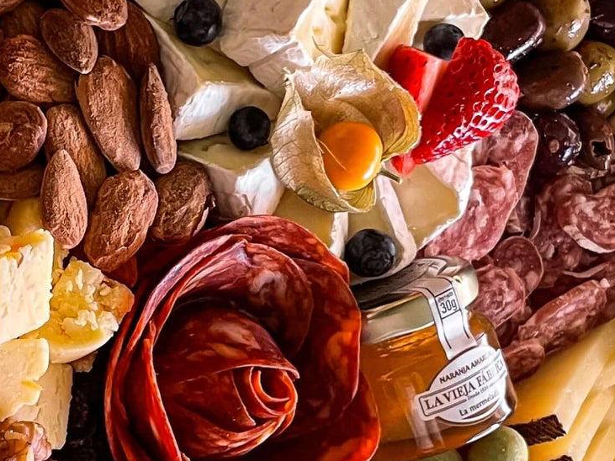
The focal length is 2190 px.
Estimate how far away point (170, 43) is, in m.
0.48
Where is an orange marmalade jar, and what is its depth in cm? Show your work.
Pixel: (432, 360)
Opposite edges: (416, 262), (444, 448)
Size in pixels = sqrt((444 - 416)**2 + (448 - 262)**2) = 188 px
Physical size ~ 4.3 cm
Depth = focal length * physical size / size in pixels = 2190 * 4.3 / 188 = 50.1 cm
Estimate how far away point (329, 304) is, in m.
0.49
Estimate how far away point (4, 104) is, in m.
0.47
